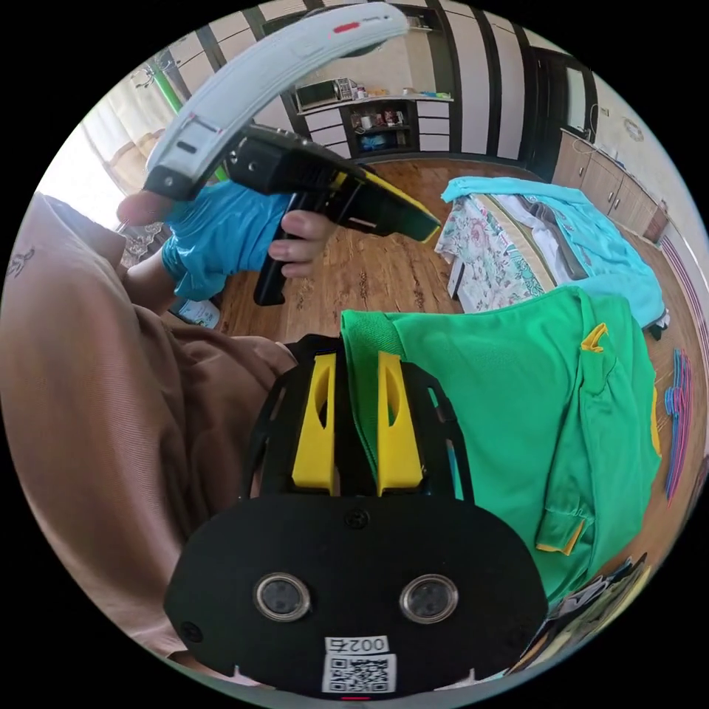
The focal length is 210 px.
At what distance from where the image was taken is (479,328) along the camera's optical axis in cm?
27.4

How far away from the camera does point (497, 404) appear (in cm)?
20.7

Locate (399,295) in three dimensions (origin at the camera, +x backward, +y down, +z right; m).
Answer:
(-1.080, -0.343, 0.228)

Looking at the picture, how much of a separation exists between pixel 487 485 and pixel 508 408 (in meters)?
0.097

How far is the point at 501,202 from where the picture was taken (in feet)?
1.388

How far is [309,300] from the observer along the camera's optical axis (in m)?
1.170

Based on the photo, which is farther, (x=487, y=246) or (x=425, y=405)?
(x=487, y=246)

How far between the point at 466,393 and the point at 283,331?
1.075 m

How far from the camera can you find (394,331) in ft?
0.715

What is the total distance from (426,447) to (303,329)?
109.8 centimetres

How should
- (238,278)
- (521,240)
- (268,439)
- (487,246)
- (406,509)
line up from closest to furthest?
(406,509), (268,439), (521,240), (487,246), (238,278)

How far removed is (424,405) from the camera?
8.3 centimetres

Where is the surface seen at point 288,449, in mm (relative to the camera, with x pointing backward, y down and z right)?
(-67, 32, -24)

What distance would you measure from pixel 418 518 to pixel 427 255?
1385 millimetres

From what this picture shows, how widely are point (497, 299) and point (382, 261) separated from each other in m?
0.850

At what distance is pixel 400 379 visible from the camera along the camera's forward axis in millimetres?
95

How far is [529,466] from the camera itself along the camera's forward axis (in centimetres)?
20.7

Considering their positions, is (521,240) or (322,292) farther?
(322,292)

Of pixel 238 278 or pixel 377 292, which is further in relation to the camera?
pixel 238 278

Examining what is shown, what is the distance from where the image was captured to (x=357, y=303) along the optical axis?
43.35 inches

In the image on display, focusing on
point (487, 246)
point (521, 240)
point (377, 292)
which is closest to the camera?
point (521, 240)

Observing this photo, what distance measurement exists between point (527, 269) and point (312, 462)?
21.58 inches

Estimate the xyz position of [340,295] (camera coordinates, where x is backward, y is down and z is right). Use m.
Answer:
(-1.145, -0.364, -0.097)
